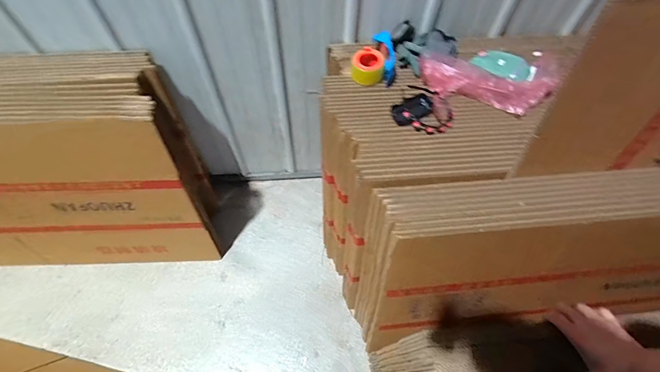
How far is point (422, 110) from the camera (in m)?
0.861
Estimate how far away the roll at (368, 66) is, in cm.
95.3
